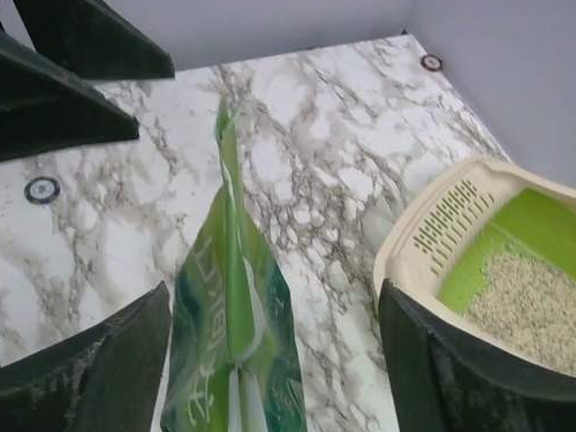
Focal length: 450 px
The spot at pixel (558, 310) or the spot at pixel (335, 134), which one's closer? Answer in JSON. Answer: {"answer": "spot at pixel (558, 310)"}
In this picture, how far from the camera is the spot at pixel (342, 398), in millimetres? A rough figure will do. Answer in JSON. Answer: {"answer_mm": 465}
Find the distance between the spot at pixel (513, 188) and the camera. Give it in millimetres. A rough figure will do. Answer in JSON. Answer: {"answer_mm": 533}
What's the camera's distance to the spot at pixel (479, 280), in millimetres? A rough figure will do. Answer in JSON. Answer: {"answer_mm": 557}
Range to the spot at pixel (8, 280), in millimetres? A rough figure will do. Answer in JSON. Answer: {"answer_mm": 484}
What's the z-distance of the spot at pixel (419, 75) from the camera, in millimetres? A rough figure will do. Answer in JSON. Answer: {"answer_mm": 763}
How far is the spot at pixel (558, 310) located from the spot at pixel (513, 188), in millimetres? A rough figure will do. Answer in JSON. Answer: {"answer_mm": 158}
